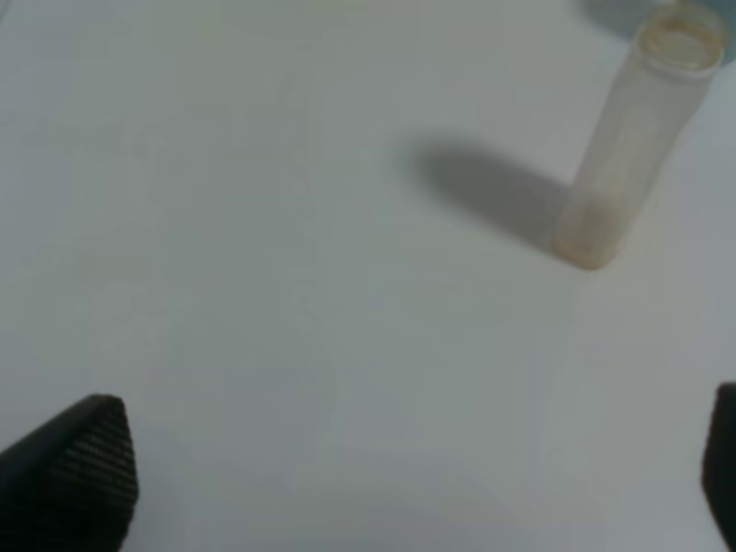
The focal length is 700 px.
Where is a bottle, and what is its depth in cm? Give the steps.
Pixel: (671, 66)
Edge pixels: (601, 116), (669, 149)
Span in pixels = √((669 − 601)² + (149 − 116)²) = 76 px
Physical span ≈ 3.4 cm
Distance from the camera = focal length × physical span ÷ span in pixels = 700 × 3.4 ÷ 76 = 31.3 cm
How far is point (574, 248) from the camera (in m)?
0.382
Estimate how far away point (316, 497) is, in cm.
31.7
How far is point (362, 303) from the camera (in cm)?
37.2
